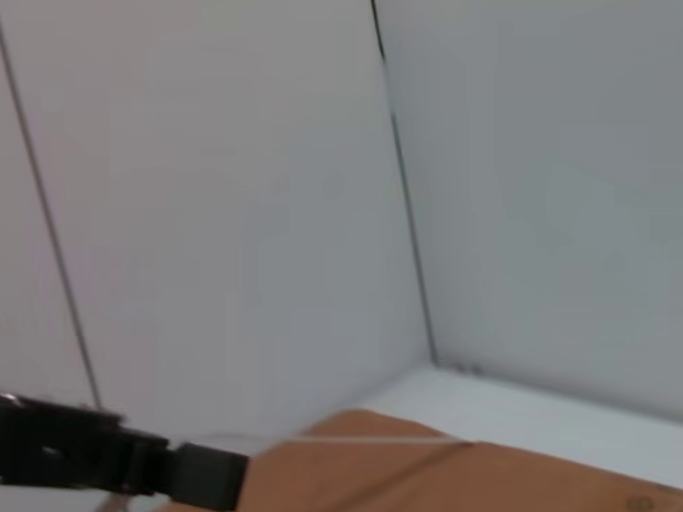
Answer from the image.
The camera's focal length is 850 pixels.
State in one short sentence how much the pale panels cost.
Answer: I can't tell the panels' cost from a photo.
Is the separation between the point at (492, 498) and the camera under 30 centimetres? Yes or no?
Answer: no
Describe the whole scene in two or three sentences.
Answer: Pale grey-white panels with thin dark seams between them fill most of the view and meet at a corner. Below them is a white surface with a flat brown surface in front of it. A black device, probably part of the gripper, reaches in from the lower left.
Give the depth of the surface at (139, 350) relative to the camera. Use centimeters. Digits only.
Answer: 83.6
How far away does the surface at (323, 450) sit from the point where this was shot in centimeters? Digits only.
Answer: 84.2
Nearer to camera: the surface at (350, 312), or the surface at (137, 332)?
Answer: surface at (137, 332)
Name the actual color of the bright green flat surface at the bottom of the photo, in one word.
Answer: Brown
